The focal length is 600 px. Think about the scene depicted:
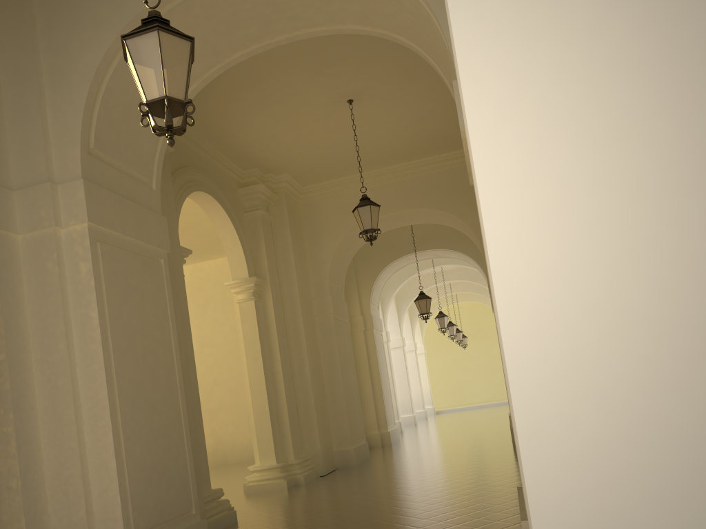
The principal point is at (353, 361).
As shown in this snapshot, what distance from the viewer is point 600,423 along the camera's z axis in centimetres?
42

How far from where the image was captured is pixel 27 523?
213 inches

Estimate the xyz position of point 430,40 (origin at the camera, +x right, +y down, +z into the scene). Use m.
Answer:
(0.74, -3.07, 5.80)

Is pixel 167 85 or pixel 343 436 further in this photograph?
pixel 343 436

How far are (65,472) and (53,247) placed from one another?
2127 millimetres

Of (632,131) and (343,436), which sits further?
(343,436)

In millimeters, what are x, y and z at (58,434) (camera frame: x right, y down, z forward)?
(-2770, 698, 5674)

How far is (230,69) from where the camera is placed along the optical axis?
29.2 ft

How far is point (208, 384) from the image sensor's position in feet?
64.5

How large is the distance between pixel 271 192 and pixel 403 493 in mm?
7176

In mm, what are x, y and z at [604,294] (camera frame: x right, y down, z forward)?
(174, -46, 419)

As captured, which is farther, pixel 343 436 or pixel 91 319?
pixel 343 436

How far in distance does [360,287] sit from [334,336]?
16.0 feet

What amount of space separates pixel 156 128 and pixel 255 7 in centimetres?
321

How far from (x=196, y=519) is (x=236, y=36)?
5.35m

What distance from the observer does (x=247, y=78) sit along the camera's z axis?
30.1 ft

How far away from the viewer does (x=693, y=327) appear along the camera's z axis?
404mm

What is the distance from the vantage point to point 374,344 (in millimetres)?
18356

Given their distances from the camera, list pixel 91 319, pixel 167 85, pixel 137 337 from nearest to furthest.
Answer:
pixel 167 85
pixel 91 319
pixel 137 337

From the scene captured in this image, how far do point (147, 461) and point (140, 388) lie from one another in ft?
2.47

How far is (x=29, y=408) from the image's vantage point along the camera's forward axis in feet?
18.5

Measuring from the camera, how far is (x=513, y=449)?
1278 cm

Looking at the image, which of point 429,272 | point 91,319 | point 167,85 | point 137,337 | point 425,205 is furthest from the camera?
point 429,272
